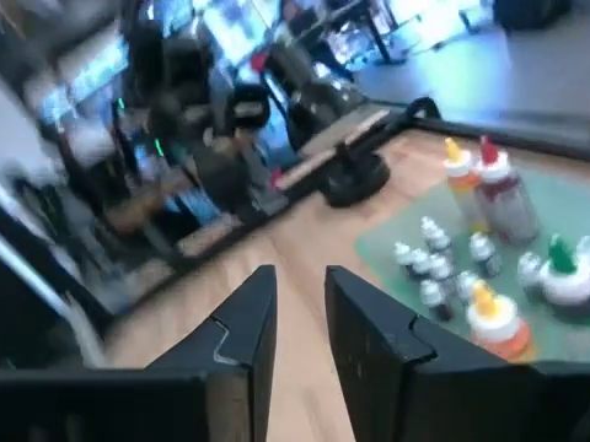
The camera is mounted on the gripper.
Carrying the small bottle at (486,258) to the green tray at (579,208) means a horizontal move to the right in the frame.
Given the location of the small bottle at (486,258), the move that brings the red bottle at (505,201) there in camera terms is 2.1cm to the left, 5.5cm down and 0.4cm back.
